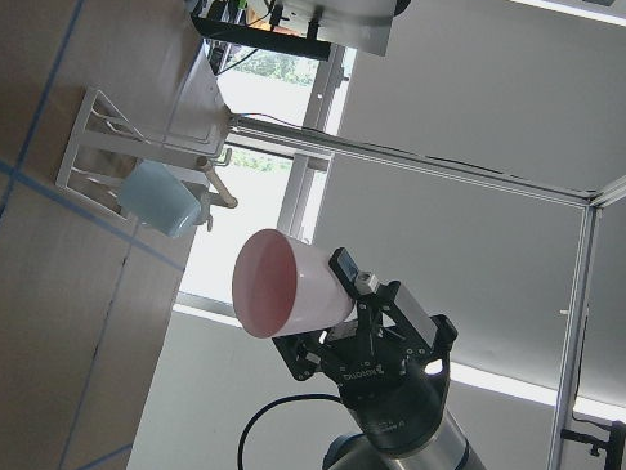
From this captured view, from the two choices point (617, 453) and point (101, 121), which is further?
point (617, 453)

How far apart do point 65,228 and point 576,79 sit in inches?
101.29

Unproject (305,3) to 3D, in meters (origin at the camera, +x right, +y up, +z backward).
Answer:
(-0.014, 0.449, -1.142)

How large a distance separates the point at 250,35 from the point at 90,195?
573 mm

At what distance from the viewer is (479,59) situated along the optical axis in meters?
2.754

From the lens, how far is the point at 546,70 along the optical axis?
2733mm

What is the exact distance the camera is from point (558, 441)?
131.2cm

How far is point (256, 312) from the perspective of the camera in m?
0.538

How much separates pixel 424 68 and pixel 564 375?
178.8cm

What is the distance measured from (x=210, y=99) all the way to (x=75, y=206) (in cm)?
55.3

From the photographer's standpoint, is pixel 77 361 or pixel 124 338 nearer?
pixel 77 361

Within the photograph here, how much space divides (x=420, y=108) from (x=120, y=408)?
200.8cm

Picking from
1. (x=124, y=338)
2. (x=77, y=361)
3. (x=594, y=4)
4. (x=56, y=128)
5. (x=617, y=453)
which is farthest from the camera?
(x=594, y=4)

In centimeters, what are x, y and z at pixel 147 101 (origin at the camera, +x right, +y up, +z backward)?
(-26.2, 21.2, -94.3)

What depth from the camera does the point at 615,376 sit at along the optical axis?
253.7 cm

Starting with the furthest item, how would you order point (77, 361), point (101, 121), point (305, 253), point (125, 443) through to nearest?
1. point (125, 443)
2. point (77, 361)
3. point (101, 121)
4. point (305, 253)

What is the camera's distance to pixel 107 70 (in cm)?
78.6

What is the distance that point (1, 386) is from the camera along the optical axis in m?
0.725

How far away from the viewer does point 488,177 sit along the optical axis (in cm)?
142.3

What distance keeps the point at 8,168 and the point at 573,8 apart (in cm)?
275.6

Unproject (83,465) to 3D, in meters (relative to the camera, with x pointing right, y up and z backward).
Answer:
(-0.402, -0.403, -1.067)

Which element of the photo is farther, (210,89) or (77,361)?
(210,89)

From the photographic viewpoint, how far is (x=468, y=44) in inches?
108.82
